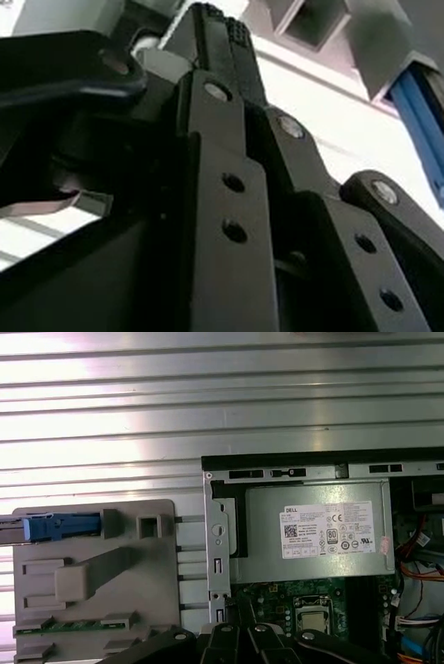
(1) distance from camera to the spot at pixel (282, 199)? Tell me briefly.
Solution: About 11.0 cm from the camera.
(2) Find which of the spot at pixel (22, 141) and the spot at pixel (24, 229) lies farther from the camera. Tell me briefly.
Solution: The spot at pixel (24, 229) is deeper.
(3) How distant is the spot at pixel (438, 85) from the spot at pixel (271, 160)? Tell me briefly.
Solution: Approximately 26.0 cm.
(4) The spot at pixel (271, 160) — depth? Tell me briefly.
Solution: Roughly 11.7 cm.
